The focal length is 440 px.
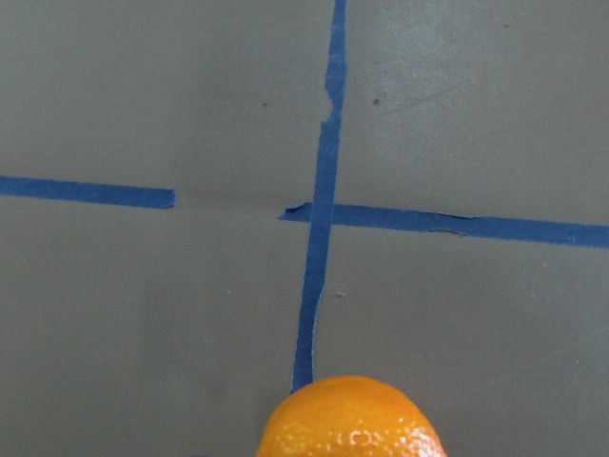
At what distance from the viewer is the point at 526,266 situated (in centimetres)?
20.1

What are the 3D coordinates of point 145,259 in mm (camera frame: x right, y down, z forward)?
(-78, 16, 214)

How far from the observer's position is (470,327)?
0.20m

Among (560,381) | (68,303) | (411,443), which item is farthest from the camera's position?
(68,303)

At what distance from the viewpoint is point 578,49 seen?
0.703 feet

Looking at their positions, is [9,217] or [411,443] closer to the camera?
[411,443]

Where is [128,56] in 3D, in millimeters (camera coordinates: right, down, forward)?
(-93, -90, 232)

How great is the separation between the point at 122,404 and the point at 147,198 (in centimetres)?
9.8

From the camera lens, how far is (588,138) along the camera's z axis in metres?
0.21

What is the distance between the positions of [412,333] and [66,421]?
166 millimetres

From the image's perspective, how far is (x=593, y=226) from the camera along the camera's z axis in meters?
0.20

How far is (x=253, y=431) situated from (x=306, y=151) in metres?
0.13

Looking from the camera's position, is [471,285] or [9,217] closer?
[471,285]

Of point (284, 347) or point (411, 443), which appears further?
point (284, 347)

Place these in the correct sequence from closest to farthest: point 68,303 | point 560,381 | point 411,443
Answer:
point 411,443, point 560,381, point 68,303

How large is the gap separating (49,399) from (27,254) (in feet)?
0.23

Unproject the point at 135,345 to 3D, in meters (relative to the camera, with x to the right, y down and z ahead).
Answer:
(-0.080, 0.056, 0.208)

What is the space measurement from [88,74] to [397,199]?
17.4cm

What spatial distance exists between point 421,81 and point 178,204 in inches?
5.29

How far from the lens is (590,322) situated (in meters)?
0.20

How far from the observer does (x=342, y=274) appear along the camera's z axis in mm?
206

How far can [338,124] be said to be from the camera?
0.22 m

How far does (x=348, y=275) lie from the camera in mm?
206
